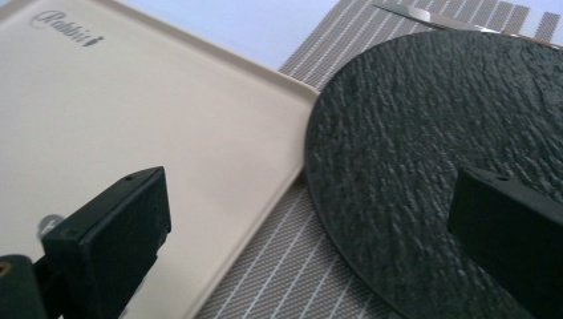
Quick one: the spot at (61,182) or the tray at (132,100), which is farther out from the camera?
tray at (132,100)

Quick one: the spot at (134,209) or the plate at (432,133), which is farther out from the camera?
plate at (432,133)

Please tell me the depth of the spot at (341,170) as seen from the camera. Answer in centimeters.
17.3

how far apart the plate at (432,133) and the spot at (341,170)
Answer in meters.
0.068

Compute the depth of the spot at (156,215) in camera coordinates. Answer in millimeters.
83

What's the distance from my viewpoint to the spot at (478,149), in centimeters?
18.0

